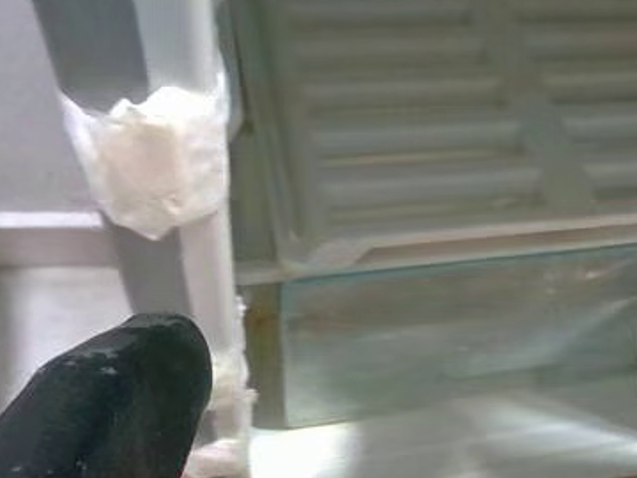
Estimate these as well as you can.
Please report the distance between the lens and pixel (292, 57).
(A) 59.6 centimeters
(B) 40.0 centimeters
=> (B) 40.0 centimeters
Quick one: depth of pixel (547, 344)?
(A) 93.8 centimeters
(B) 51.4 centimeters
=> (B) 51.4 centimeters
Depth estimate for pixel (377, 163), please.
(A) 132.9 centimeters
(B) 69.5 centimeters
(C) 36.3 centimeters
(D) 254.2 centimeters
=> (C) 36.3 centimeters
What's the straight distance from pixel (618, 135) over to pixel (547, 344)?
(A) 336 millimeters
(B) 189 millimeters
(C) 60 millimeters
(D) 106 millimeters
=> (B) 189 millimeters
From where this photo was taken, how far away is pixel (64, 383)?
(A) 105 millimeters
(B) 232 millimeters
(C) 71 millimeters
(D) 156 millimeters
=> (C) 71 millimeters
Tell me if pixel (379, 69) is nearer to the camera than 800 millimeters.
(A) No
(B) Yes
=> (B) Yes
